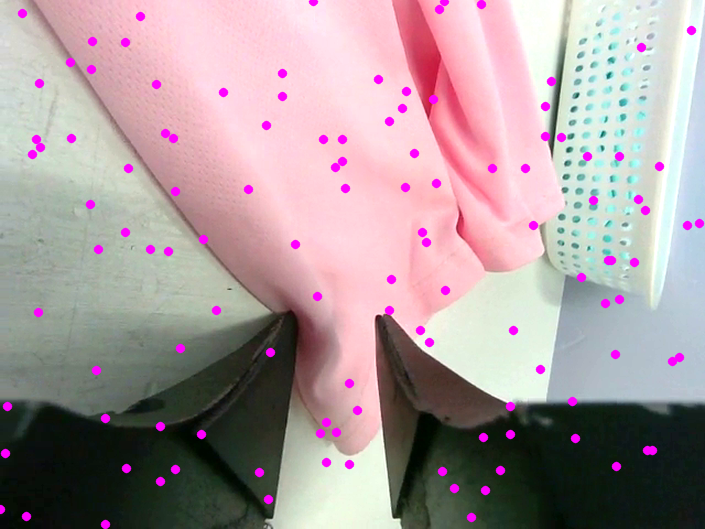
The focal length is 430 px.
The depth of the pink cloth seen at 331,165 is fifteen centimetres.
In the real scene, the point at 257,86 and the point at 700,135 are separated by fifty-six centimetres, point to point.
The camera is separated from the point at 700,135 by forty-eight centimetres.
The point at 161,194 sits eleven centimetres from the camera.
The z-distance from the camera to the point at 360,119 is fifteen centimetres.
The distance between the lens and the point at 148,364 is eleven centimetres.
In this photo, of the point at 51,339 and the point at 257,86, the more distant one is the point at 257,86.
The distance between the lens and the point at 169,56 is ten centimetres.
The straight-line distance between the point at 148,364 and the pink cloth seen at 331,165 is eight centimetres.
